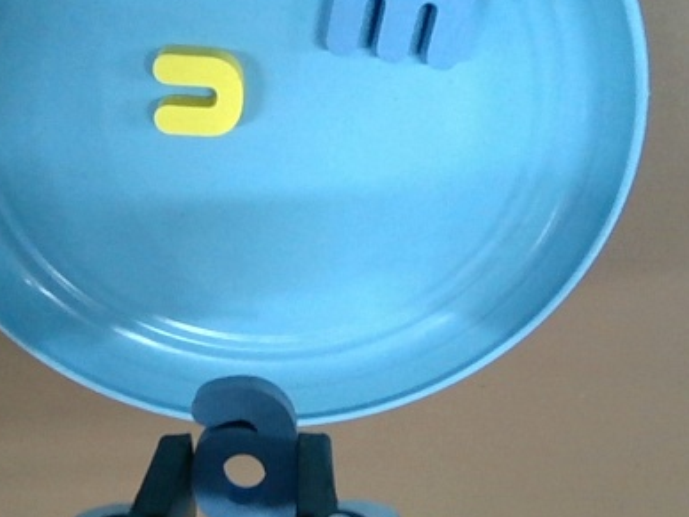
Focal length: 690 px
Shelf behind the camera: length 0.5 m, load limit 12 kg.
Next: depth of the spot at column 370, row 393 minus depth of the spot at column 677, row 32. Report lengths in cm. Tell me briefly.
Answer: 4.9 cm more distance.
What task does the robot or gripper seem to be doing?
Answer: It seems to be placing foam-like letter pieces onto a plate.
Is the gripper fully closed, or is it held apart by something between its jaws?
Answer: The gripper is held partly open by a dark letter-like piece between its jaws.
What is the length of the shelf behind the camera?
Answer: 0.5 m
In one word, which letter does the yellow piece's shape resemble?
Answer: U
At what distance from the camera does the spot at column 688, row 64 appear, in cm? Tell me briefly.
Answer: Somewhere near 20.0 cm.
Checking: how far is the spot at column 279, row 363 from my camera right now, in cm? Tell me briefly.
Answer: Somewhere near 24.4 cm.
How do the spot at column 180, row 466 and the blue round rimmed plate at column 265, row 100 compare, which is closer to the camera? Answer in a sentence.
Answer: The spot at column 180, row 466 sits closer.
